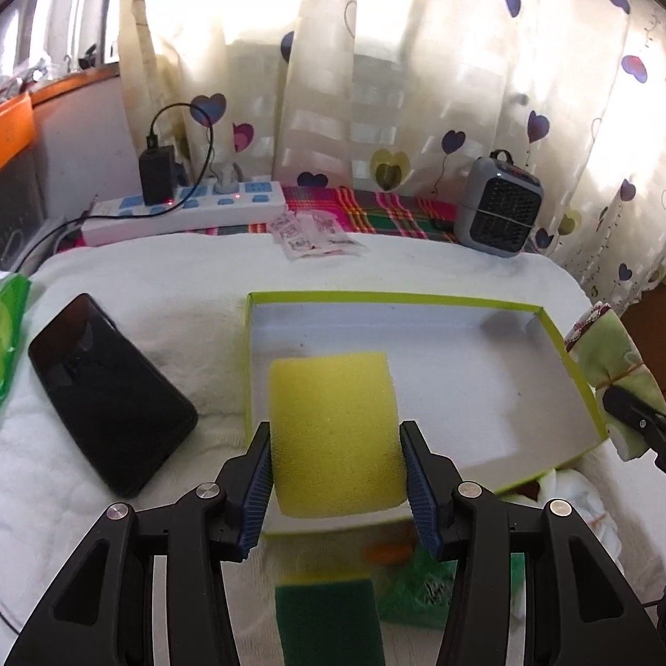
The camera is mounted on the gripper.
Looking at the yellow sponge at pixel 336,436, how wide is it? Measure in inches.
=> 1.7 inches.
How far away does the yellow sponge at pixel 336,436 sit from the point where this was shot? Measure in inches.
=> 4.1 inches.
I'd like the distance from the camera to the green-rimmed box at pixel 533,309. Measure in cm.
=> 26.8 centimetres.
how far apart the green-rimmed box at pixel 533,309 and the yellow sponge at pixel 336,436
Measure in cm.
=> 26.4 centimetres.
